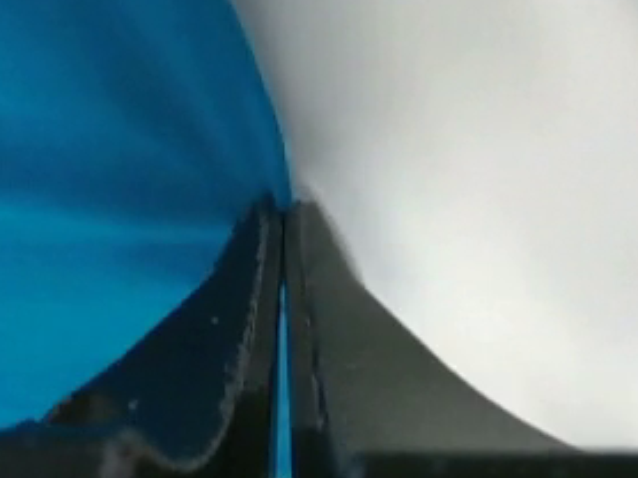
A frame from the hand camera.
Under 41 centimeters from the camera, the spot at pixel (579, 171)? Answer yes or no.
yes
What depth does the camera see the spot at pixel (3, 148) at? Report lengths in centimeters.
roughly 16.0 centimeters
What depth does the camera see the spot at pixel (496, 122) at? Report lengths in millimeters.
roughly 161 millimeters
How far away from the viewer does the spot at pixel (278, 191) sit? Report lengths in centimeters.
roughly 16.6 centimeters
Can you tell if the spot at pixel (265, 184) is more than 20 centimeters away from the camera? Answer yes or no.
no
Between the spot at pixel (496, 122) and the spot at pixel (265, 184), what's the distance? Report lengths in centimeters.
roughly 4.4 centimeters
